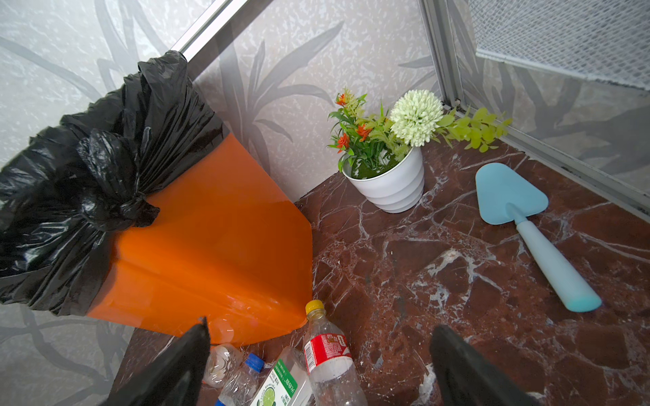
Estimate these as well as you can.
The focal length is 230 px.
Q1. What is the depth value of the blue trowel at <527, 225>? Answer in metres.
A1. About 0.284 m.

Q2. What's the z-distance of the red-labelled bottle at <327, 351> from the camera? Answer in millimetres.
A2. Roughly 296 mm from the viewpoint.

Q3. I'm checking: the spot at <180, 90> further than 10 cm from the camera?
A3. Yes.

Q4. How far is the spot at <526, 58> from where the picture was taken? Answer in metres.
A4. Approximately 0.195 m.

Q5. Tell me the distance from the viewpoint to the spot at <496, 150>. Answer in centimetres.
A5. Close to 38.0 cm.

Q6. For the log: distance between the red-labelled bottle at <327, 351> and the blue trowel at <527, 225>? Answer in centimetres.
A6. Approximately 29.3 cm.

